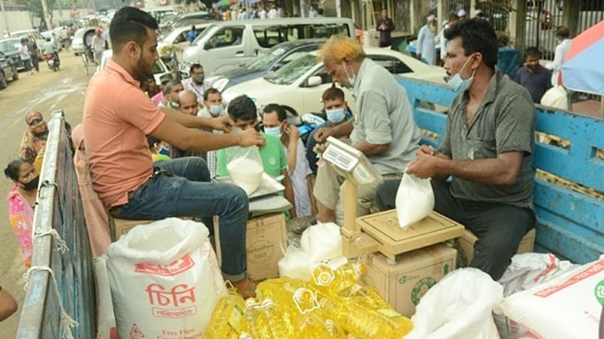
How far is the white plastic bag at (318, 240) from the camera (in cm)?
306.8
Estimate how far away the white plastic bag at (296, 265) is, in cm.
305.3
